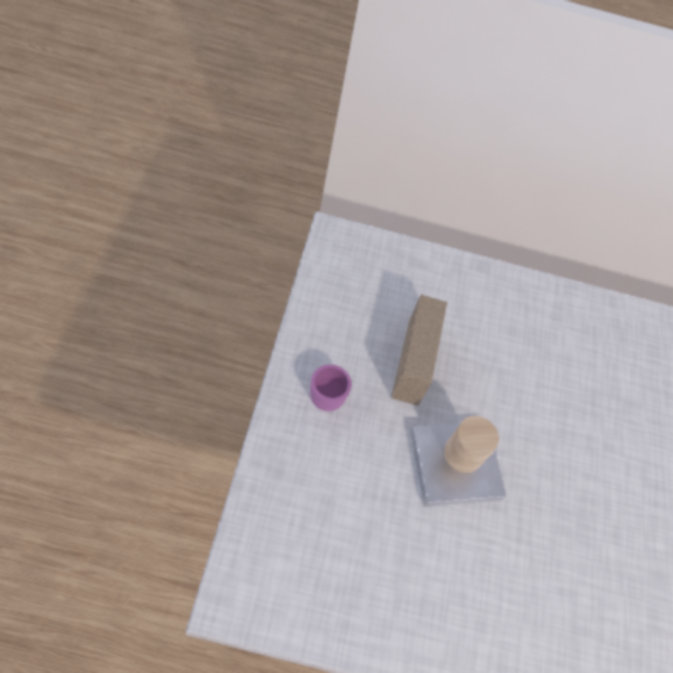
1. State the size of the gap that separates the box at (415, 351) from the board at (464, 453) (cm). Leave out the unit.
3.2
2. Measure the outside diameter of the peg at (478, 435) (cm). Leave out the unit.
4.7
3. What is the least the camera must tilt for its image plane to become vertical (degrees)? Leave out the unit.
59
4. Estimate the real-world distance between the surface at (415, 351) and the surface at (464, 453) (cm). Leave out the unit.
13.6
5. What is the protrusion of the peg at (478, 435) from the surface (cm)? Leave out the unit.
5.8
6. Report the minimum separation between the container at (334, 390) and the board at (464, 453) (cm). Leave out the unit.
8.7
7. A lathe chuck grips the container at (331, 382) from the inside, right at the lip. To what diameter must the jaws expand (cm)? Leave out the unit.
4.1
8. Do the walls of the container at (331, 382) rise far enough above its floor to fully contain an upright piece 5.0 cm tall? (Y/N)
N
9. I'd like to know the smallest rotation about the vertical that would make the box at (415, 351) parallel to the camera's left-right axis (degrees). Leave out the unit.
76
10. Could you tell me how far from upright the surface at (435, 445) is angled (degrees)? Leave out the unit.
90
